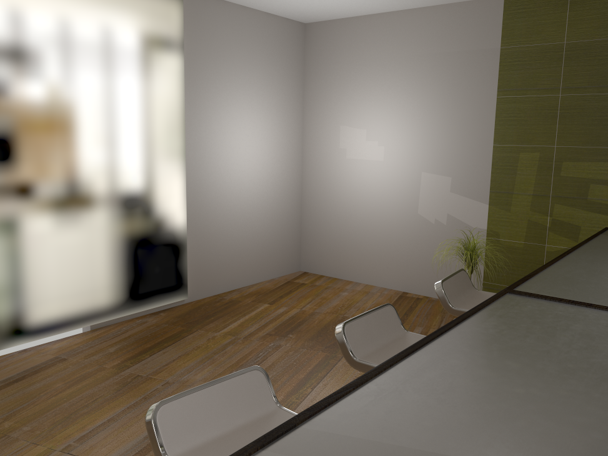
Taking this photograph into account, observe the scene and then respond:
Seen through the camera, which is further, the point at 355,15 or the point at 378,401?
the point at 355,15

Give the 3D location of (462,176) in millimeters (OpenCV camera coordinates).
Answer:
(1468, -477, 5132)

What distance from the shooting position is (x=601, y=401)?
86cm

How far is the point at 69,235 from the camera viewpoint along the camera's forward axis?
4099 mm

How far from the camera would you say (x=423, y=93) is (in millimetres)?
5272

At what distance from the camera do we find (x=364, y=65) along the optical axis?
18.5 ft

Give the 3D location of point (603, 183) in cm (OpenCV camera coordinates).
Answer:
(239, -35, 443)

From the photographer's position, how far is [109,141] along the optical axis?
4276mm

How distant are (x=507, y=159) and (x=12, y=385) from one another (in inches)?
164

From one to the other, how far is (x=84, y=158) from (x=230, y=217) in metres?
1.65

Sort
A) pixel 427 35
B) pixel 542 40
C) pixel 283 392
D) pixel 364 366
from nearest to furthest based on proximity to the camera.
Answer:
pixel 364 366
pixel 283 392
pixel 542 40
pixel 427 35

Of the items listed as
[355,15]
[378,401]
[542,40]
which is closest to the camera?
[378,401]

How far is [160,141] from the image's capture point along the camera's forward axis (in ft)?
15.3

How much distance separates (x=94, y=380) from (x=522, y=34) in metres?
4.25

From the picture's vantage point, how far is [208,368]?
12.1 ft

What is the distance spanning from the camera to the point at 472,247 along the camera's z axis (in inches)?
157

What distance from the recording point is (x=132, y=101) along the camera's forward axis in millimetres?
4397

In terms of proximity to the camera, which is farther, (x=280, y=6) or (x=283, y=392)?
(x=280, y=6)

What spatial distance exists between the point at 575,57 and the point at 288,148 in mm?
2867

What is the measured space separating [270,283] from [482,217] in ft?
7.32

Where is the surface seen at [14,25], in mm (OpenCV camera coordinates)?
(-1900, -1325, 3634)

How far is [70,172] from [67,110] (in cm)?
45

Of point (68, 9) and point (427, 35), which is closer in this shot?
point (68, 9)
